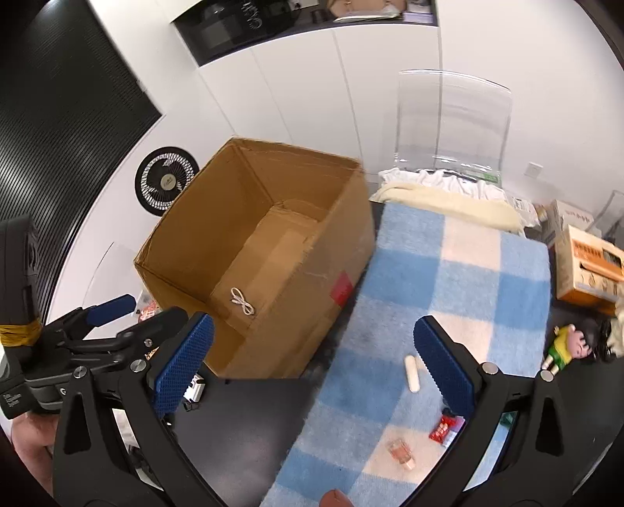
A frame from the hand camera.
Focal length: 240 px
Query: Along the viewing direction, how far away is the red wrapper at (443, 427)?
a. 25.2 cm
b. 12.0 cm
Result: a
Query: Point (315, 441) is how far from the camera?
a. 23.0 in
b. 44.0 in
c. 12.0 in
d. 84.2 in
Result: c
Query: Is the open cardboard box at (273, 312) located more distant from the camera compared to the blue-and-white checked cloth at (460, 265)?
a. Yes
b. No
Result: b
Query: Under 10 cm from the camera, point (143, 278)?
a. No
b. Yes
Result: a
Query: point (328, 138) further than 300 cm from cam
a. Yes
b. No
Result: b
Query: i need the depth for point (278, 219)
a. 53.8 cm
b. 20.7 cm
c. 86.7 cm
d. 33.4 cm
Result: a
